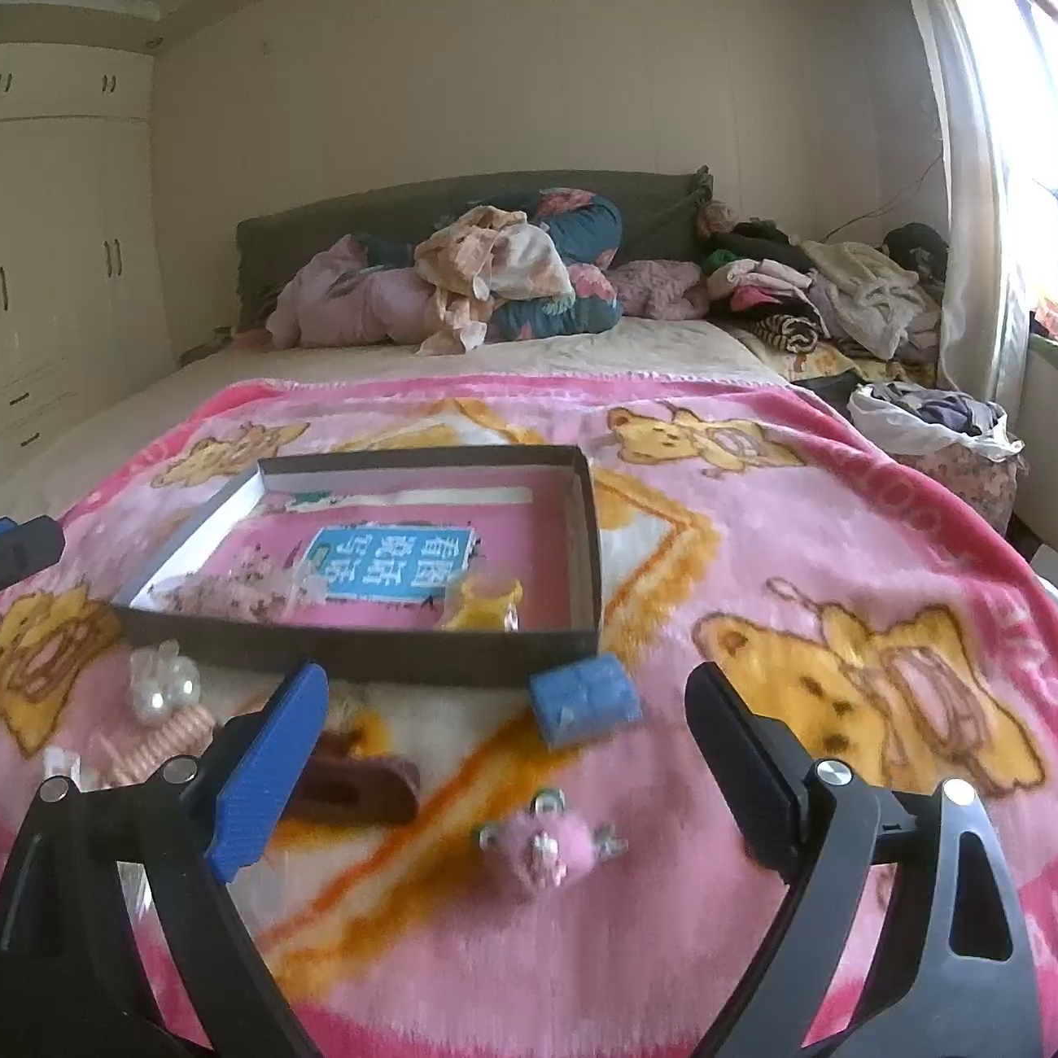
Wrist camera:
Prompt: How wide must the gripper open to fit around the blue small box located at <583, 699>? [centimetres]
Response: 4.4

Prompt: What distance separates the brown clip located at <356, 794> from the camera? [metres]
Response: 0.174

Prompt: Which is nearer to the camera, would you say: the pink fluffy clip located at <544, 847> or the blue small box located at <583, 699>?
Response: pink fluffy clip

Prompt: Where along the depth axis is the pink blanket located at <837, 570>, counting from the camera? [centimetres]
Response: 29.3

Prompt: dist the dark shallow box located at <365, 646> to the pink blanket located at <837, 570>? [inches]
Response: 12.0

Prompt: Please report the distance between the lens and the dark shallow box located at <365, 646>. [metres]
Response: 0.228

